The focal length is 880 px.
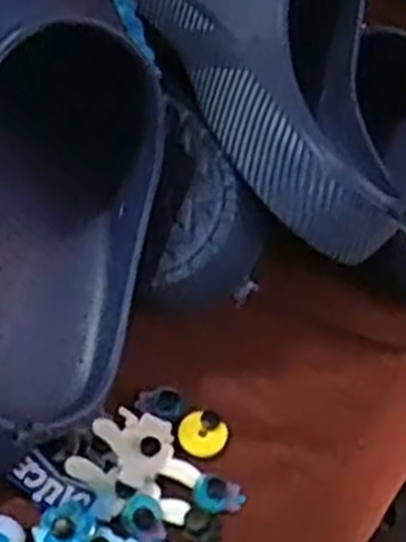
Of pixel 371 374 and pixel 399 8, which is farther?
pixel 399 8

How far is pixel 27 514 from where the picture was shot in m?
0.43

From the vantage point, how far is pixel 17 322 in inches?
15.00

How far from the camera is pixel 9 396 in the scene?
36.5 cm

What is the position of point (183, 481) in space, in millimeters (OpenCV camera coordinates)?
(-10, 103, 436)

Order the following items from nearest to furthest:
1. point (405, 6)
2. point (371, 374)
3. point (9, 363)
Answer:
point (9, 363)
point (371, 374)
point (405, 6)

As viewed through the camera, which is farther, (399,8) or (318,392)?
(399,8)

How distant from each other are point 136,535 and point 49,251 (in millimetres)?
139

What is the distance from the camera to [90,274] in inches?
15.76

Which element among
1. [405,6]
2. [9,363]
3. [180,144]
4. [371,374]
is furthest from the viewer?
[405,6]

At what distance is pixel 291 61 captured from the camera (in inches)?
16.62

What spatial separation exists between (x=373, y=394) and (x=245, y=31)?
0.676ft

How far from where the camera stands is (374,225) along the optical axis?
15.92 inches

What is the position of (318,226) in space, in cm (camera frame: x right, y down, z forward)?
(5.3, -2.0, 40.2)

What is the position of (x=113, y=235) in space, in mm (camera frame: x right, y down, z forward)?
(-42, -16, 409)

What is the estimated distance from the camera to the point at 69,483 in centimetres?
43.0

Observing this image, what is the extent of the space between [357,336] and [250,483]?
0.358 feet

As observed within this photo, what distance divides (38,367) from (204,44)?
180 mm

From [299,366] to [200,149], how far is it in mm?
138

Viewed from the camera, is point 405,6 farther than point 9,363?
Yes

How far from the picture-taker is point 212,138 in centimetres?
42.5

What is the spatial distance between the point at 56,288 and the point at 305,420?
15.7 centimetres

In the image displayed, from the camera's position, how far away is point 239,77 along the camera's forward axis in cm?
42.1
